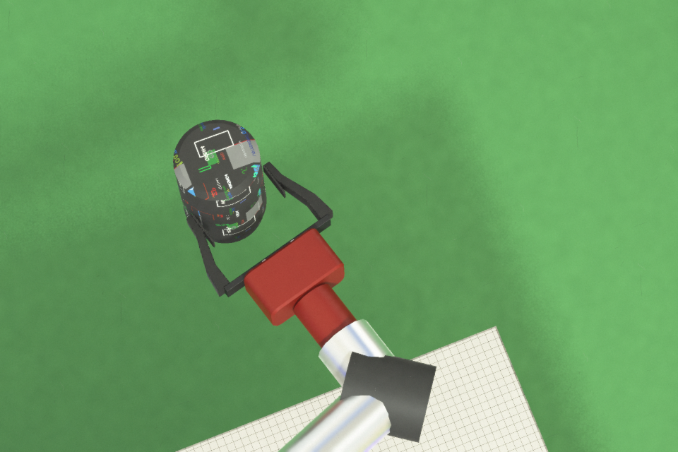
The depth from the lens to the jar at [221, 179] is 2.29 metres.
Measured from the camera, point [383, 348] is 2.28 metres away.
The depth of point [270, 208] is 3.19 metres.
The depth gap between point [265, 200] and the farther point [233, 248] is 0.78 metres.
